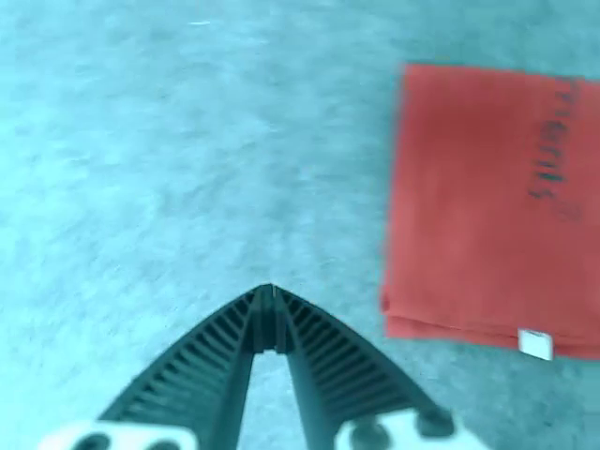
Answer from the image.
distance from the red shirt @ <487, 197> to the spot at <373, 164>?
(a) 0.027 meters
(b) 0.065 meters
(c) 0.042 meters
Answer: (b) 0.065 meters
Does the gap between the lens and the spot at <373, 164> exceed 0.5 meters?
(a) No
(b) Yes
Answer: (a) No
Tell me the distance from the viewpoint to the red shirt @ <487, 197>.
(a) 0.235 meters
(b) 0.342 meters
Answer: (a) 0.235 meters
